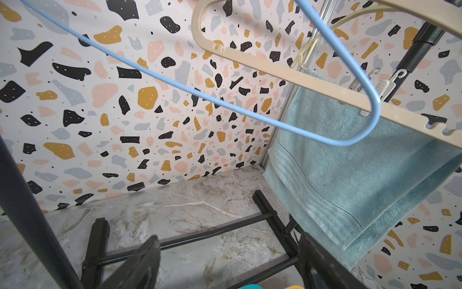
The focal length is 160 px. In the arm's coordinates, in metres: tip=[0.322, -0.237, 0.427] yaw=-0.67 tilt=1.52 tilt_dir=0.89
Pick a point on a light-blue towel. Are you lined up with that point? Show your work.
Light-blue towel: pixel (347, 191)
Going straight down, the gripper lands: below the image
Error right in the image ~ 0.261 m
Error up in the image ~ 0.180 m
Image right, in the arm's axes = (cos(yaw), sin(yaw)) = (cos(-0.67), sin(-0.67)) = (0.784, -0.621)
Image up, in the arm's axes = (-sin(yaw), cos(yaw)) = (0.621, 0.784)
Move = error right * image right + error up * image up = 0.261 * (0.784, -0.621) + 0.180 * (0.621, 0.784) = (0.316, -0.021) m
Goal = tip + move = (0.322, -0.237) + (0.316, -0.021) = (0.638, -0.258) m
Distance to move = sqrt(0.316**2 + (-0.021)**2) = 0.317 m
Lined up (within 0.02 m)? 0.317 >= 0.02, so no
